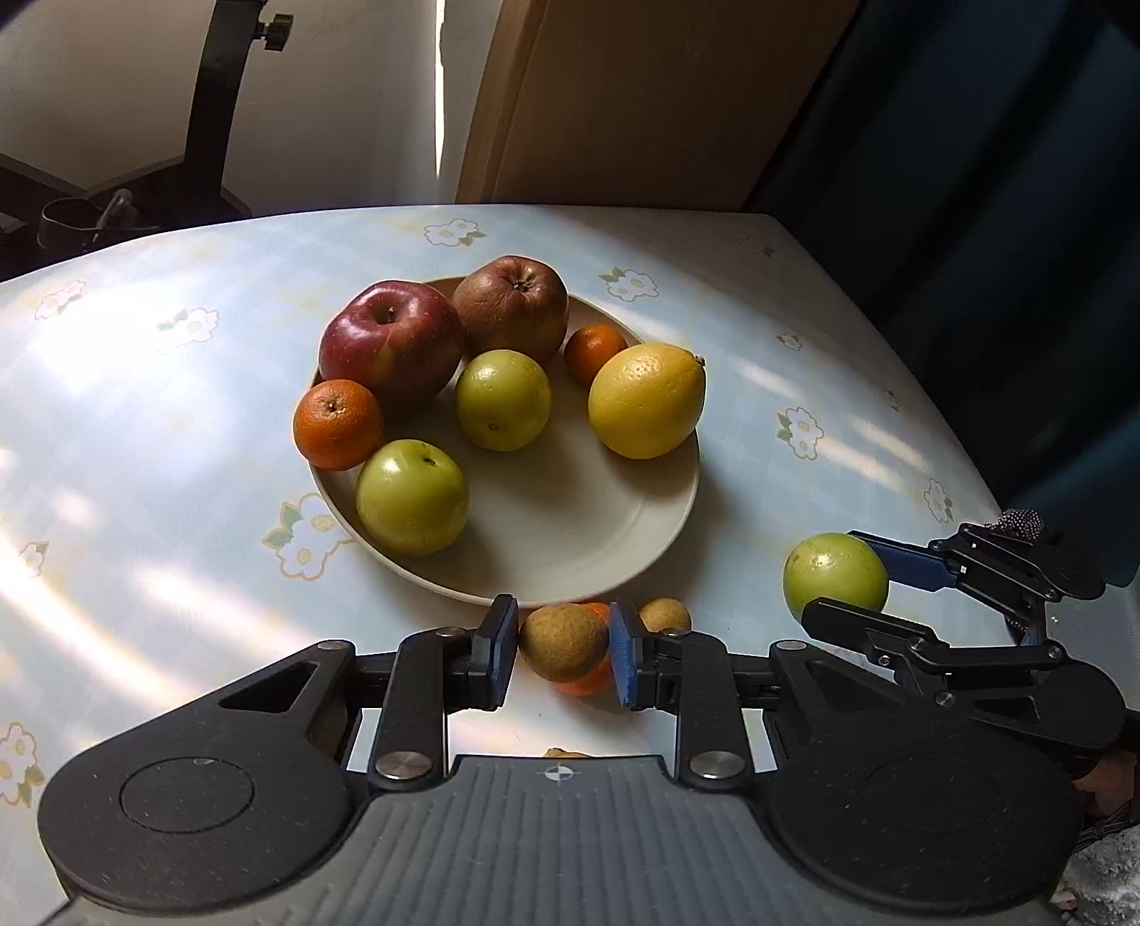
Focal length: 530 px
If the small brown round fruit near x=563, y=642 and the yellow lemon swapped places, would the small brown round fruit near x=563, y=642 end up closer to the camera than it is now?
no
Would the small brown round fruit near x=563, y=642 have a smaller row number than the yellow lemon in an image array where row 0 is the top?
no
